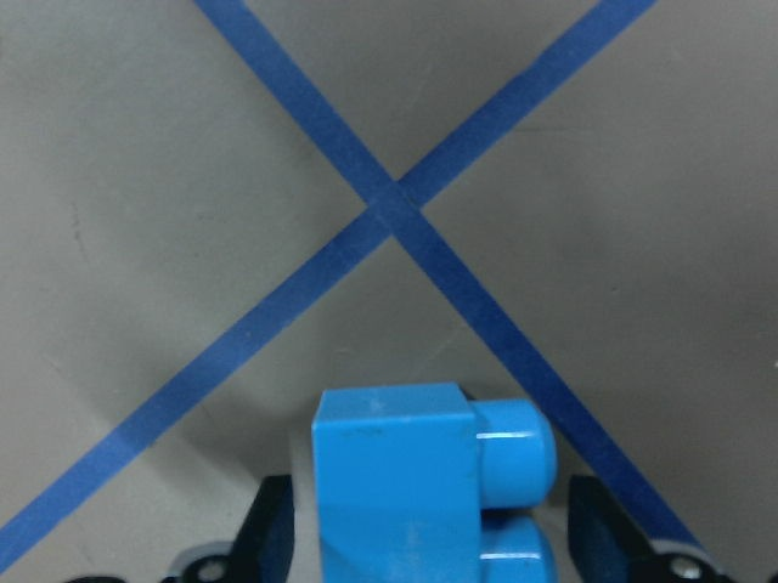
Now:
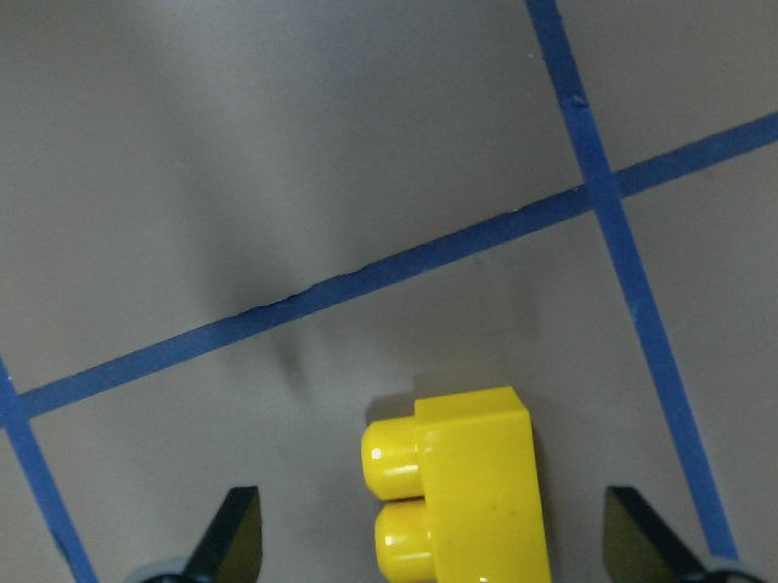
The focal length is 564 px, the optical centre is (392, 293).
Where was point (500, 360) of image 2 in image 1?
out of view
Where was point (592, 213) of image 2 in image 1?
out of view
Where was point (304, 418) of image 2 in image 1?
out of view
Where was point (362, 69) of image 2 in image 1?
out of view
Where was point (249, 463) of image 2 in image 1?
out of view
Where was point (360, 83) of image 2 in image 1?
out of view
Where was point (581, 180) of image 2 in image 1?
out of view
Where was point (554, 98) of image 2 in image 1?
out of view
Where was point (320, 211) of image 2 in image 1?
out of view
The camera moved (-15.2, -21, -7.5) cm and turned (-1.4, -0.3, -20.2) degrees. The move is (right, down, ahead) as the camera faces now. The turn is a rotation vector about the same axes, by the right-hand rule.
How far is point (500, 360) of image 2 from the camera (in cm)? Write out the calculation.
Same point in image 1: out of view, so can't triangulate
Depth by eye ≈ 21.2 cm
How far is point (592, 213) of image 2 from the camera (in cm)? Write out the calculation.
Same point in image 1: out of view, so can't triangulate
Depth by eye ≈ 20.5 cm
